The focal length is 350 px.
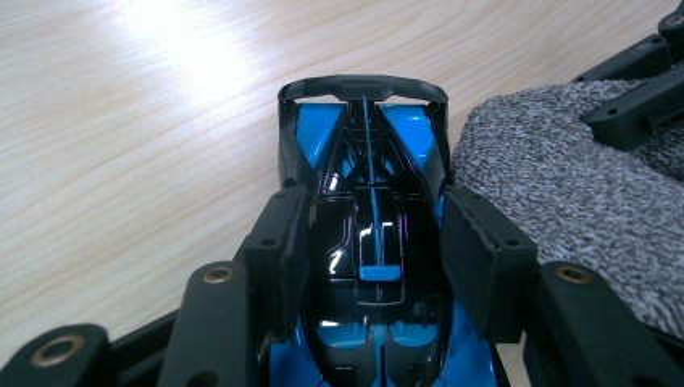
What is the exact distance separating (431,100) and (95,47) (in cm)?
19.6

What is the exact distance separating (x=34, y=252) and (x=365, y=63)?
0.181 m

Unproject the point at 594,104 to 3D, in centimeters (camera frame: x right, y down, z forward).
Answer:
(10.1, -3.6, 13.9)

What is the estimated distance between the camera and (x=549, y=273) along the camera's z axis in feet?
0.210

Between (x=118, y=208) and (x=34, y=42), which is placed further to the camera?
(x=34, y=42)

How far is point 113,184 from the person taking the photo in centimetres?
14.8

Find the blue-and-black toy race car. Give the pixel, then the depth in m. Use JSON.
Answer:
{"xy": [367, 234], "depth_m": 0.090}

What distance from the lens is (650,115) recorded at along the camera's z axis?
0.429ft

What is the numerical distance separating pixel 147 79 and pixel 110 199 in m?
0.078

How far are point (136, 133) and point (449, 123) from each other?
0.508 feet

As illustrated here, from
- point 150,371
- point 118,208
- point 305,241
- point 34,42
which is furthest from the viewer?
point 34,42

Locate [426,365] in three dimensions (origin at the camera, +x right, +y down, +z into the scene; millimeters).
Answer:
(20, 40, 81)

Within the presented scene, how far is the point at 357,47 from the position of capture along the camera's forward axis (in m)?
0.218

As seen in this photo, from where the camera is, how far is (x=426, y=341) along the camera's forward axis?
3.28 inches

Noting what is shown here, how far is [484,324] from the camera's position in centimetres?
7.1

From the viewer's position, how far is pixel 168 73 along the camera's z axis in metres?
0.192

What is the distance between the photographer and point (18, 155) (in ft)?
0.505

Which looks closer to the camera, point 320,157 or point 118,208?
point 320,157
